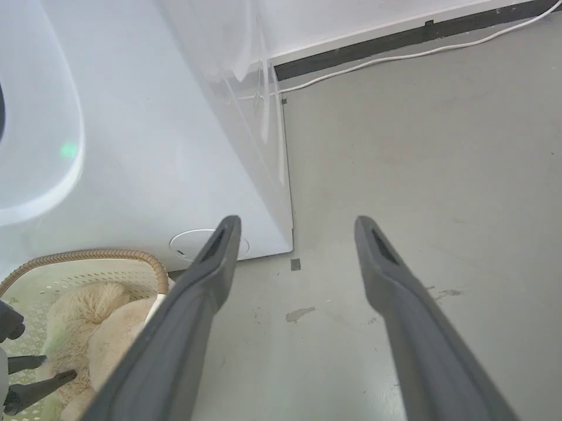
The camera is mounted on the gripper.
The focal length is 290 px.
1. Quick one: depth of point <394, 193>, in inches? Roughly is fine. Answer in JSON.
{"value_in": 20}
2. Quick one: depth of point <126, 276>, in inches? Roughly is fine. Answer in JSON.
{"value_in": 17}
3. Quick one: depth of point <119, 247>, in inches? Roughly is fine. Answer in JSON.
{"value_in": 16}
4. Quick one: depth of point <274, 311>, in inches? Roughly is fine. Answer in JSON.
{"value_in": 18}
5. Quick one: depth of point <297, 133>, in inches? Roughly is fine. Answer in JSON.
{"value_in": 26}
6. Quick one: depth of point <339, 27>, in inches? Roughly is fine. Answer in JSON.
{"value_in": 27}
